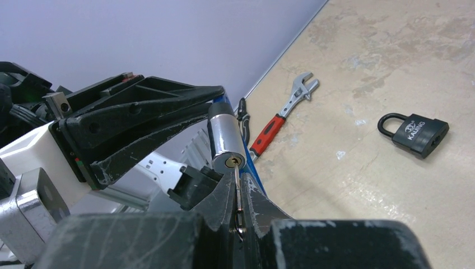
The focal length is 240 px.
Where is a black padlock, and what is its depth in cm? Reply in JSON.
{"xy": [419, 134], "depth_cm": 34.6}
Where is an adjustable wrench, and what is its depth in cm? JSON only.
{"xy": [302, 91], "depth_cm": 55.2}
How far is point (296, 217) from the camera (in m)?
0.439
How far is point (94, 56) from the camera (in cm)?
54.6
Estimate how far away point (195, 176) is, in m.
0.441
